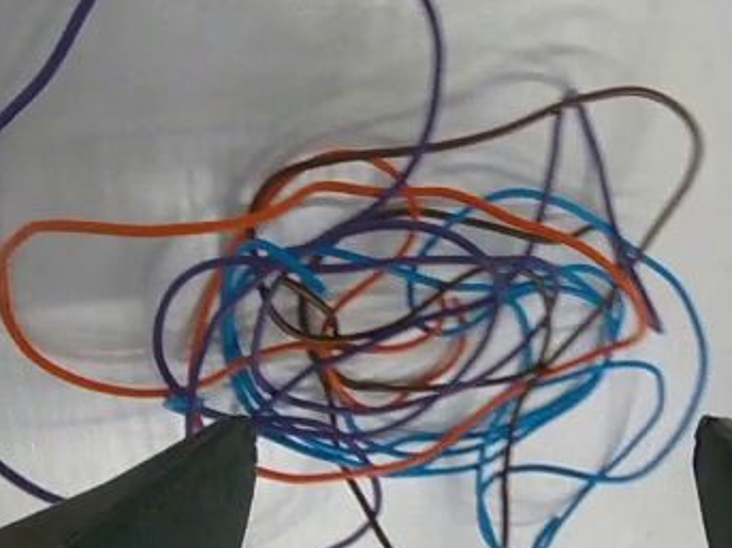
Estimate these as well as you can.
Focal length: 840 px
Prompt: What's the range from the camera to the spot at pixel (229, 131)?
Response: Around 15.8cm.

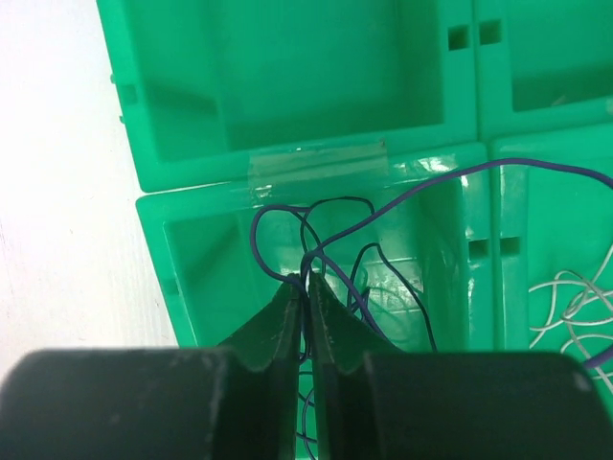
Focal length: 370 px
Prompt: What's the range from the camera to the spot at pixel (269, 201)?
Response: Around 12.8cm.

